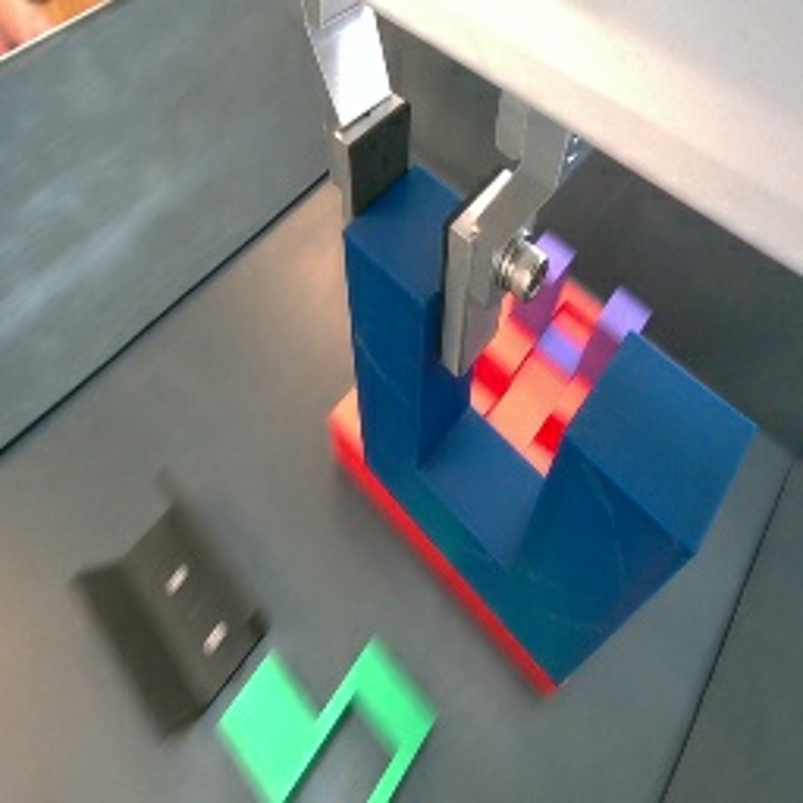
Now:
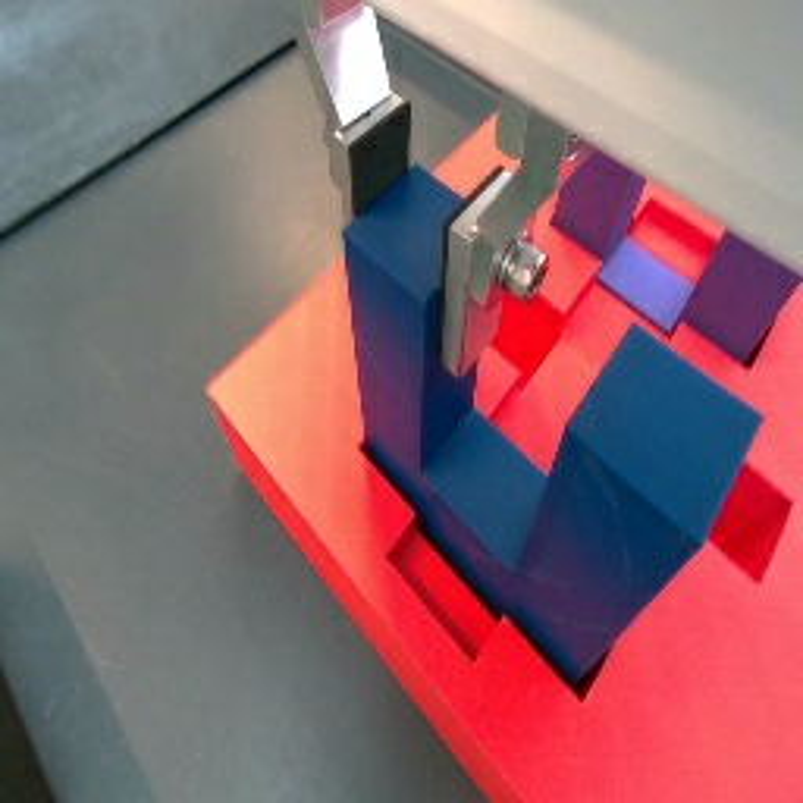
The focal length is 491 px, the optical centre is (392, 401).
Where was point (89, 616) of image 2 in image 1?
[263, 534]
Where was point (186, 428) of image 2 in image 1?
[302, 432]
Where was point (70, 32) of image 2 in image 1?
[206, 176]
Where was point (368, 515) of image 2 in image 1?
hidden
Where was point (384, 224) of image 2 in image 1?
moved
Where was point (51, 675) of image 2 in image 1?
[249, 564]
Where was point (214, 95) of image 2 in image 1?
[290, 203]
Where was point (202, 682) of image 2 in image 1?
[328, 565]
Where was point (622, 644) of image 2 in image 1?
hidden
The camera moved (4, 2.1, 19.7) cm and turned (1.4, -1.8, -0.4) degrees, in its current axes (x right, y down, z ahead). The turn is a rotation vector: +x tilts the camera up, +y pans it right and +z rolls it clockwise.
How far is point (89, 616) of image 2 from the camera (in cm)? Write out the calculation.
Same point in image 1: (263, 534)
Lens distortion: small, but non-square pixels can throw off triangulation
Estimated depth ≈ 22.1 cm
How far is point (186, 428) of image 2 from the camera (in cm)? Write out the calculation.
Same point in image 1: (302, 432)
Lens distortion: small
Without the rotation = (302, 432) rotated by (-1.4, 1.8, 0.4) degrees = (317, 443)
Parallax in x = 317 − 186 = 131 px
Pixels from centre = 317 − 392 = -75 px
Depth = (focal length × move right − pixels from centre × move ahead) ÷ parallax = (491 × 4 − (-75) × 19.7) ÷ 131 = (1964 − (-1477.5)) ÷ 131 = 3441.5 ÷ 131 = 26.3 cm
